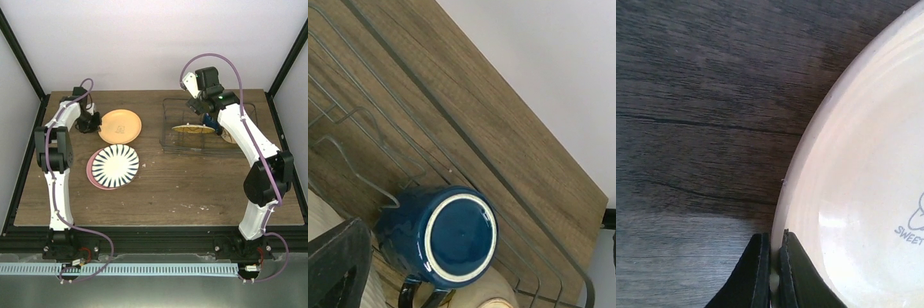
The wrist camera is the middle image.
Operator: Horizontal and vertical move so the jaws point at the dish rack at x=340, y=56 (cm)?
Robot: Left 16.1 centimeters, up 0.2 centimeters.
Operator: The cream bowl at x=489, y=301 and the dark blue mug at x=444, y=235, which one is more close to the robot fingers?
Robot: The dark blue mug.
Operator: Tell me the distance from the viewpoint to the dish rack at x=340, y=56. Measure in cm.
Robot: 32.3 centimeters.
